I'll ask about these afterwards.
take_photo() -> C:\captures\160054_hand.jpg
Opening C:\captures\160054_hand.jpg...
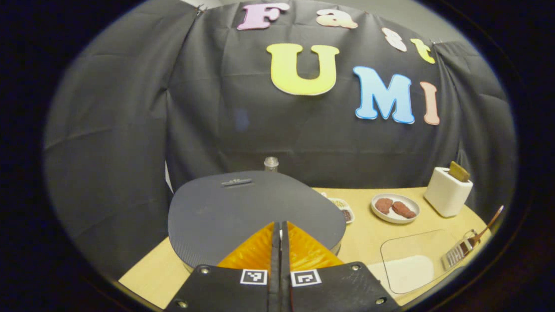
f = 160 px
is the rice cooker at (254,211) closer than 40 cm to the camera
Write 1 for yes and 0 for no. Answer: 1
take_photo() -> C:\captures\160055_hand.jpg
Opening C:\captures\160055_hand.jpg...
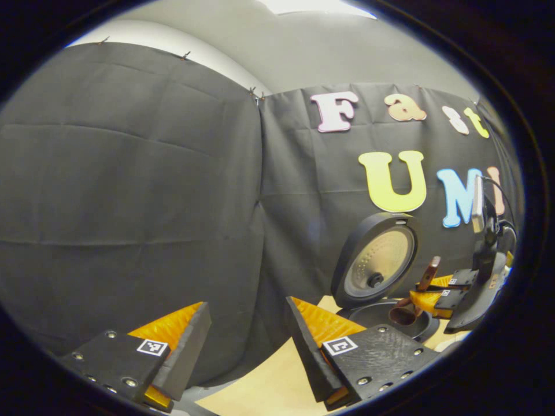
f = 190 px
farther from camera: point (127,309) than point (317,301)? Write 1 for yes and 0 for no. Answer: 0
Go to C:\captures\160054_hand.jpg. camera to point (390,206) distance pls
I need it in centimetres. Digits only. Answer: 51.5
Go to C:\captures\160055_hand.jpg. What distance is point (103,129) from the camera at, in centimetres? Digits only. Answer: 34.0
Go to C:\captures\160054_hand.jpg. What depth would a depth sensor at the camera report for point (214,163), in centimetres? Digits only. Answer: 81.7
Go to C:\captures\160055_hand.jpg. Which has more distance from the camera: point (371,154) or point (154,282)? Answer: point (371,154)
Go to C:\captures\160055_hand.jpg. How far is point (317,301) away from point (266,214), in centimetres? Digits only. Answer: 65.6
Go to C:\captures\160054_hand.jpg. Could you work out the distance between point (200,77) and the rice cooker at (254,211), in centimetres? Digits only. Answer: 85.2
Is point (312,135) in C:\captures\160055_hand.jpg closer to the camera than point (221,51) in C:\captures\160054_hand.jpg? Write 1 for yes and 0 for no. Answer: 0
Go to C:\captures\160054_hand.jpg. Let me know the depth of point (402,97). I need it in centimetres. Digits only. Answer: 62.5
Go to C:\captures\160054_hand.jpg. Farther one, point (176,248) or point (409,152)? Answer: point (409,152)
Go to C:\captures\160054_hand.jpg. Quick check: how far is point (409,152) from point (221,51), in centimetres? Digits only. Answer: 126.7
